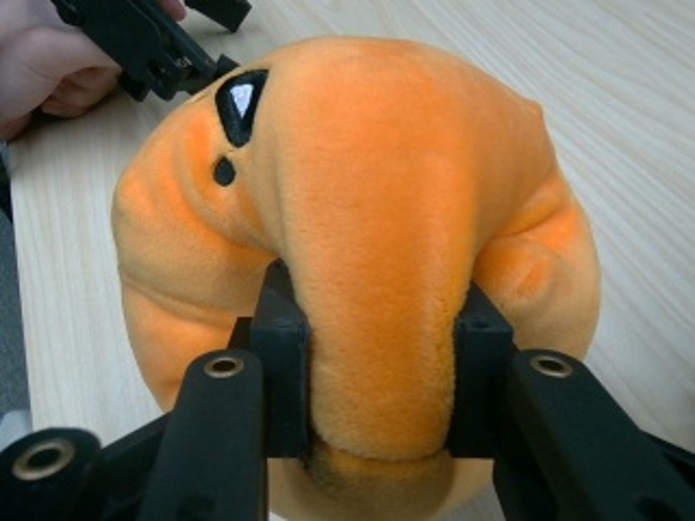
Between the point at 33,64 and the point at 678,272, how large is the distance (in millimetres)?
330

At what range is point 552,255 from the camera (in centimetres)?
10.2

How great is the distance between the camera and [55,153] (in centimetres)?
27.2

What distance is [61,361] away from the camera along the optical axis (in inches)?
8.00

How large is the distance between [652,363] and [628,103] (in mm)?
165

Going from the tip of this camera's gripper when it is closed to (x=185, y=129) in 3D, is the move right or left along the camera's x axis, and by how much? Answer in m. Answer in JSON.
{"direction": "left", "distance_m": 0.036}

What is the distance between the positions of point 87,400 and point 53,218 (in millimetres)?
109

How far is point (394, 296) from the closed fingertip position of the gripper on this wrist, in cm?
3.7

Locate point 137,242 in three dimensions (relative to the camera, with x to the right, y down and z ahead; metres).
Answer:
(-0.044, -0.004, 0.098)

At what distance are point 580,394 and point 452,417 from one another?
2.1cm

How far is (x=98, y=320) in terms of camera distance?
0.701 feet

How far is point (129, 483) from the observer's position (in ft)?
0.204

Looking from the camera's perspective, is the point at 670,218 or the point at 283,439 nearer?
the point at 283,439

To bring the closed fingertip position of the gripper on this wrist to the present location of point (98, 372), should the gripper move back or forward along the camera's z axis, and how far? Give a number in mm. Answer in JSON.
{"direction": "forward", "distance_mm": 88}

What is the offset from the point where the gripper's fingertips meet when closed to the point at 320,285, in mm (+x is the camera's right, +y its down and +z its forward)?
(-7, -2, -36)

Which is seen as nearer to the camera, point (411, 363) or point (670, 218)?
point (411, 363)

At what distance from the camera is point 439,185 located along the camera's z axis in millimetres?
78

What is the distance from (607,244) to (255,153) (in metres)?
0.206

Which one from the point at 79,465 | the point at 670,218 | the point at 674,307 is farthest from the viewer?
the point at 670,218

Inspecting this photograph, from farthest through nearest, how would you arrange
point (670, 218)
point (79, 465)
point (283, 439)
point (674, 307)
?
point (670, 218) > point (674, 307) > point (283, 439) > point (79, 465)

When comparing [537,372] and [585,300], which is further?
[585,300]

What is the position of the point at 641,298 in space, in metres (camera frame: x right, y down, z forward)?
(0.132, 0.017, 0.219)

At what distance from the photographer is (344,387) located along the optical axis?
0.076 m

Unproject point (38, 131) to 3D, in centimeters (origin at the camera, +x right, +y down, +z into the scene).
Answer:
(-19.3, -8.1, 28.2)

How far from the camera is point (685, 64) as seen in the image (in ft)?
1.002

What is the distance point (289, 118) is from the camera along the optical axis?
0.261 ft
